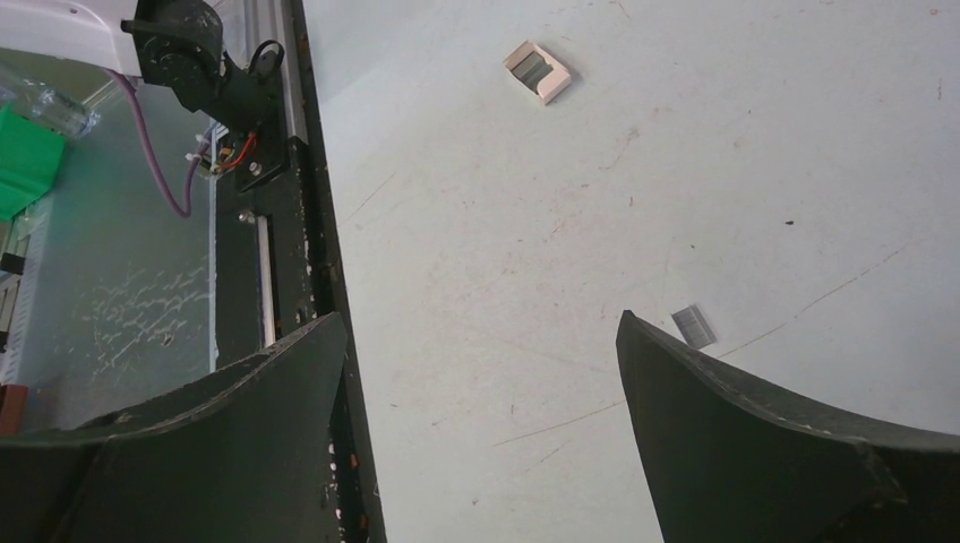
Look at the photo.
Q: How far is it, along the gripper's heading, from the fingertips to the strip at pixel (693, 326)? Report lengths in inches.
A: 3.1
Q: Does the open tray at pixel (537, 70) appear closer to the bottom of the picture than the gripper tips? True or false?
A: false
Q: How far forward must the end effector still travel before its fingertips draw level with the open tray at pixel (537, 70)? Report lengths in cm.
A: 31.4
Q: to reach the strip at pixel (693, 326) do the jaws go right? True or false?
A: true
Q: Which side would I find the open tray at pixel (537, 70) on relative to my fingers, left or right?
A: right
